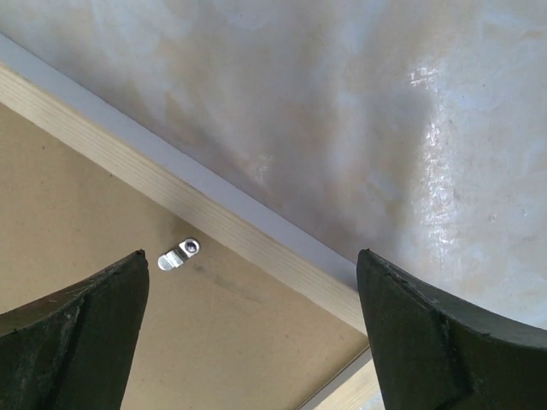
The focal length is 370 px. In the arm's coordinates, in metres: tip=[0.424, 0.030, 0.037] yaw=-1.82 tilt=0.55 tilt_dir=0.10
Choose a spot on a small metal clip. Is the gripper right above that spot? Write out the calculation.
Small metal clip: pixel (179, 254)
Going straight down, the gripper lands at: (256, 251)
Gap right in the picture ≈ -0.039 m
Gap up in the picture ≈ -0.010 m
Picture right, in the arm's axes = (cos(yaw), sin(yaw)) = (cos(-1.82), sin(-1.82)) = (-0.247, -0.969)
Picture up, in the arm's axes = (-sin(yaw), cos(yaw)) = (0.969, -0.247)
Move = gap right × picture right + gap up × picture up = -0.039 × (-0.247, -0.969) + (-0.010) × (0.969, -0.247) = (0.000, 0.040) m
New position = tip + move = (0.424, 0.030) + (0.000, 0.040) = (0.424, 0.070) m
Length of the move = √(0.000² + 0.040²) = 0.040 m
Lined up (within 0.02 m)? 0.040 ≥ 0.02, so no
